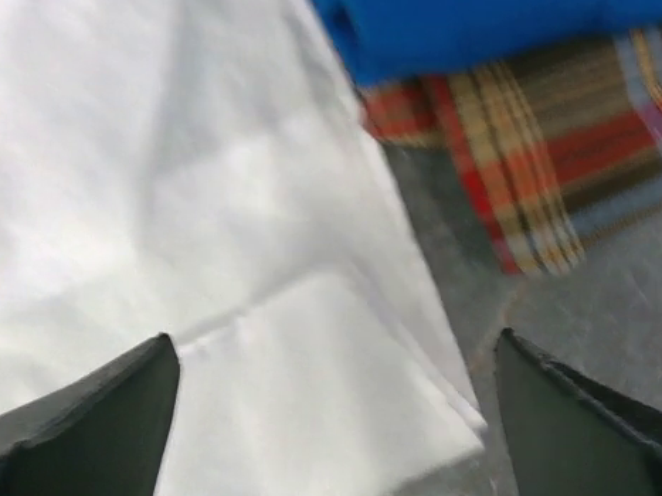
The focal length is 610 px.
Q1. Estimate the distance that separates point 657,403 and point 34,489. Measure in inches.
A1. Close to 10.0 inches.

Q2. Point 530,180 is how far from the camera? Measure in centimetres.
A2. Point 530,180 sits about 21.2 centimetres away.

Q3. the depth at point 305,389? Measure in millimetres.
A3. Estimated at 239 millimetres.

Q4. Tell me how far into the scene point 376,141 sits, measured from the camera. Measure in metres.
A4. I'd estimate 0.266 metres.

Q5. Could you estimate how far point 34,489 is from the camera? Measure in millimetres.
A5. 81 millimetres from the camera.

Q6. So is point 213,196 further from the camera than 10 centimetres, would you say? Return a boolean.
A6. True

